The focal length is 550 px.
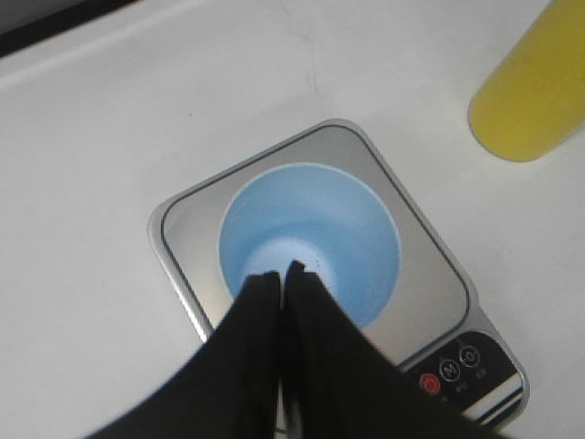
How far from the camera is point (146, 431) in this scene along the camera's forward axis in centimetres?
6.5

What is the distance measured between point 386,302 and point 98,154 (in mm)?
219

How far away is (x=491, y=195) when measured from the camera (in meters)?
0.38

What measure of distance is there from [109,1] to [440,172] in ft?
0.86

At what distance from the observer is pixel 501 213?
0.37 m

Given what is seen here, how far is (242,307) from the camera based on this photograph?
10.5 cm

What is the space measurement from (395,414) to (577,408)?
32.2cm

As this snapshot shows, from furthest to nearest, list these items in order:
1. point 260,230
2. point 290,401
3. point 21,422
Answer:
point 21,422 → point 260,230 → point 290,401

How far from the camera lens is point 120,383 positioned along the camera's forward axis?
0.31 meters

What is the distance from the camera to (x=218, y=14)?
15.61 inches

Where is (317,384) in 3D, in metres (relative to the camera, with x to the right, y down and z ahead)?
(0.004, 0.023, 0.080)

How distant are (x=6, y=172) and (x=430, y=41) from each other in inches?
12.18

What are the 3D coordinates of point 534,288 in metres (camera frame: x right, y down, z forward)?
(0.153, 0.043, 0.358)

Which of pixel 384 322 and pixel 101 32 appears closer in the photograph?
pixel 384 322

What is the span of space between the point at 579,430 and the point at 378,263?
7.40 inches

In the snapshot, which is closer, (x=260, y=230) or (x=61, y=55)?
(x=260, y=230)

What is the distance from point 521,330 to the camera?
349 mm

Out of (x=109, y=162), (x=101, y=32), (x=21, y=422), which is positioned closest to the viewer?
(x=21, y=422)

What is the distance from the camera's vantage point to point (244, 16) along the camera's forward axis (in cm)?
39.8

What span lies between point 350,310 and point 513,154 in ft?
0.61

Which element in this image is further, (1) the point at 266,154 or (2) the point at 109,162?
(2) the point at 109,162

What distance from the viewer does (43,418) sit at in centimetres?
30.2

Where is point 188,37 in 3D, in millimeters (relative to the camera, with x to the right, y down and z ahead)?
(-74, -130, 387)
